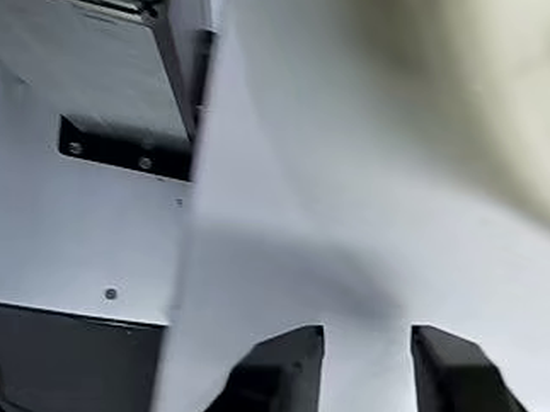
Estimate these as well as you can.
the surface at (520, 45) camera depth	11 cm
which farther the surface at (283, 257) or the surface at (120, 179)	The surface at (120, 179)
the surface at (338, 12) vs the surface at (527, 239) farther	The surface at (338, 12)
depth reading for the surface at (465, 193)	11 cm
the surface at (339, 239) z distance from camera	12 cm
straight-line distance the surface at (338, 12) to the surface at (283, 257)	6 cm
